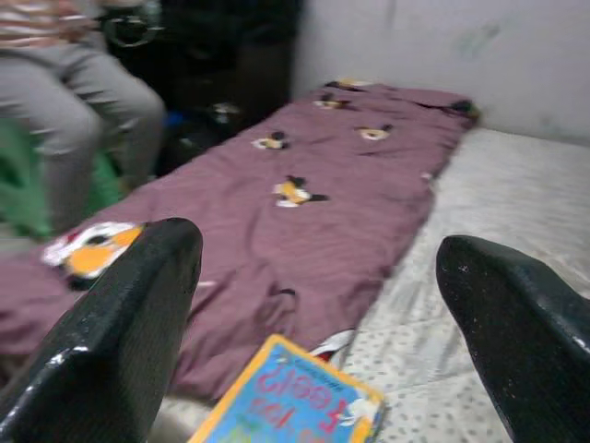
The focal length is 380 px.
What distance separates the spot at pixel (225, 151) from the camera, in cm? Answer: approx. 101.8 cm
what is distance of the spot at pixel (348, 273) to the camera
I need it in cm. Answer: approx. 59.5 cm
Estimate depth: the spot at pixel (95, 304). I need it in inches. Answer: approx. 2.4 in
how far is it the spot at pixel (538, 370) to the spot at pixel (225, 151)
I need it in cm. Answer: approx. 100.5 cm
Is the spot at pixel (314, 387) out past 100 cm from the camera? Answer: no
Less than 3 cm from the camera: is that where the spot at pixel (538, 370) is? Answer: no
